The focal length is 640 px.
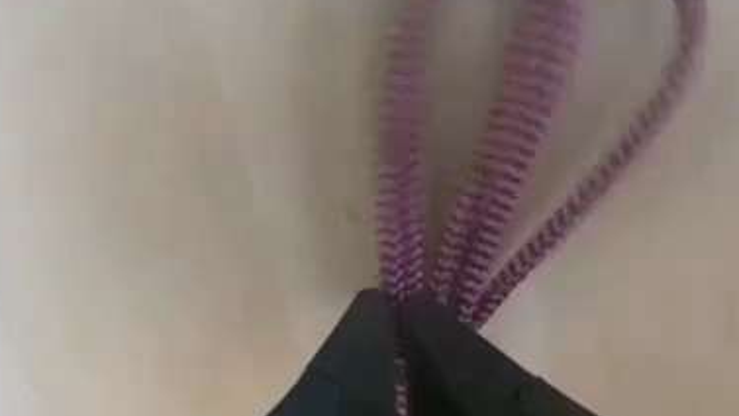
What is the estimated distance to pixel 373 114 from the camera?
102 millimetres

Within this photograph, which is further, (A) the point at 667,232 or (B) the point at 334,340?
(A) the point at 667,232

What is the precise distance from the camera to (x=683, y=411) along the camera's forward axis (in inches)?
4.93

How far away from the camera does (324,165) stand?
0.345 feet

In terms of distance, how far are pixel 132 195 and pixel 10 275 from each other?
28 mm

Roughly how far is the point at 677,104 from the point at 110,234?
0.313 ft

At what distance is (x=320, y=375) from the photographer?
0.075 m

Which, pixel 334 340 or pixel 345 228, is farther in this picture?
pixel 345 228

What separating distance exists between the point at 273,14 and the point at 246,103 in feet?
0.046

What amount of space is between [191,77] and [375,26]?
30 mm

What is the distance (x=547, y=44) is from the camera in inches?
3.87

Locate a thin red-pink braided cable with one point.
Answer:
(514, 99)

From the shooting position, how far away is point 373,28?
9.8 centimetres

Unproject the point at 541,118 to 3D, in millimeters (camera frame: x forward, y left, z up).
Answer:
(103, -27, 14)

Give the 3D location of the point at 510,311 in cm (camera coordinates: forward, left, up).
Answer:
(11.6, -2.5, -1.9)

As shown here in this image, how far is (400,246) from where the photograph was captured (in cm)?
10.9

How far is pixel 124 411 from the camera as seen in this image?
122 millimetres
